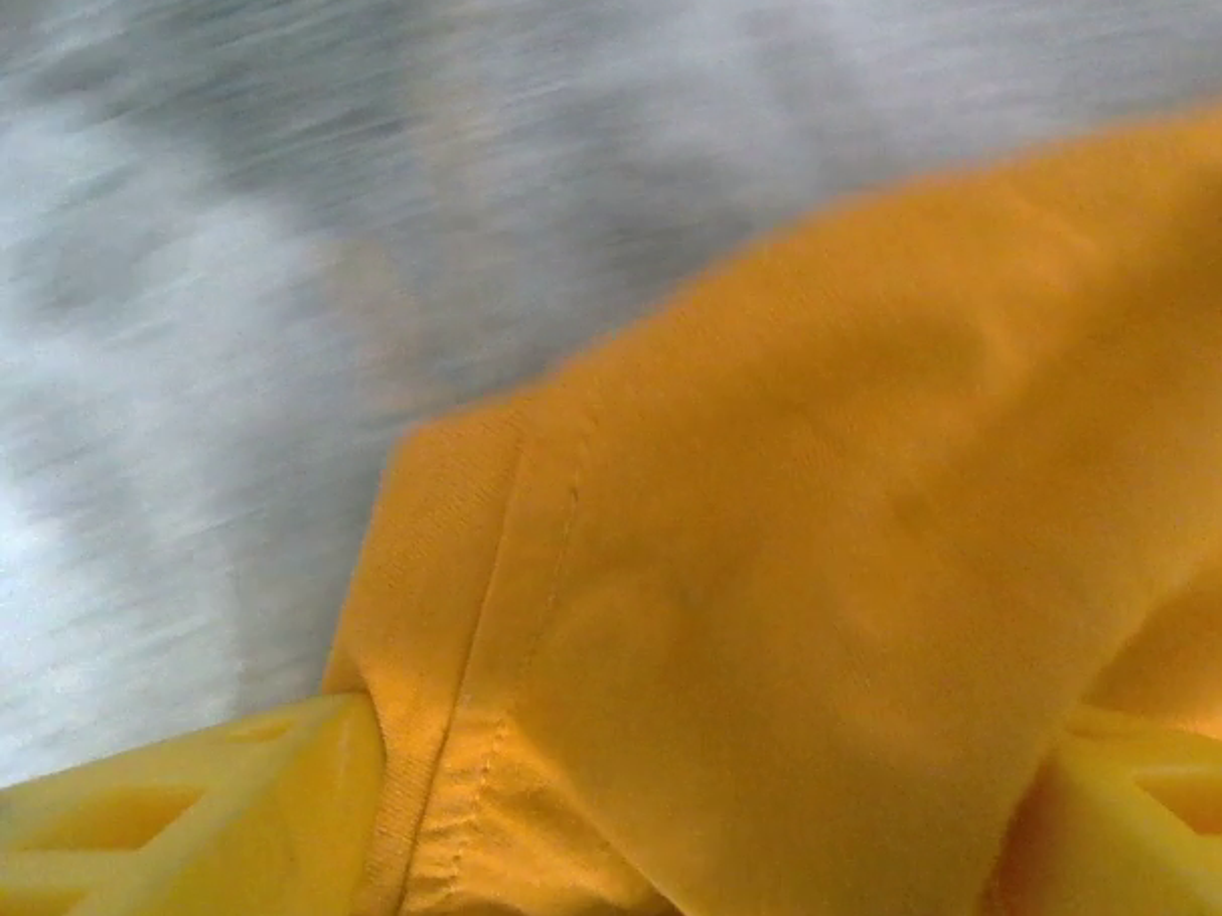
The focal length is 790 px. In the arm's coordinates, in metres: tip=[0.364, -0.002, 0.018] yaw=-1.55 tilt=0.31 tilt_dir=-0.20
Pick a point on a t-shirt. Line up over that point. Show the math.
T-shirt: pixel (866, 558)
Going straight down, the gripper lands at: (665, 735)
Gap right in the picture ≈ 0.022 m
Gap up in the picture ≈ 0.023 m
Picture right, in the arm's axes = (cos(yaw), sin(yaw)) = (cos(-1.55), sin(-1.55)) = (0.021, -1.000)
Picture up, in the arm's axes = (-sin(yaw), cos(yaw)) = (1.000, 0.021)
Move = gap right × picture right + gap up × picture up = 0.022 × (0.021, -1.000) + 0.023 × (1.000, 0.021) = (0.023, -0.022) m
New position = tip + move = (0.364, -0.002) + (0.023, -0.022) = (0.387, -0.024) m
Distance to move = √(0.023² + (-0.022)²) = 0.032 m
Lined up before the move (within 0.02 m)? 0.032 ≥ 0.02, so no
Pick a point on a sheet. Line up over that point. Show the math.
Sheet: pixel (302, 216)
Going straight down, the gripper lands at: (665, 735)
Gap right in the picture ≈ -0.038 m
Gap up in the picture ≈ 0.060 m
Picture right, in the arm's axes = (cos(yaw), sin(yaw)) = (cos(-1.55), sin(-1.55)) = (0.021, -1.000)
Picture up, in the arm's axes = (-sin(yaw), cos(yaw)) = (1.000, 0.021)
Move = gap right × picture right + gap up × picture up = -0.038 × (0.021, -1.000) + 0.060 × (1.000, 0.021) = (0.059, 0.039) m
New position = tip + move = (0.364, -0.002) + (0.059, 0.039) = (0.423, 0.037) m
Distance to move = √(0.059² + 0.039²) = 0.071 m
Lined up before the move (within 0.02 m)? 0.071 ≥ 0.02, so no
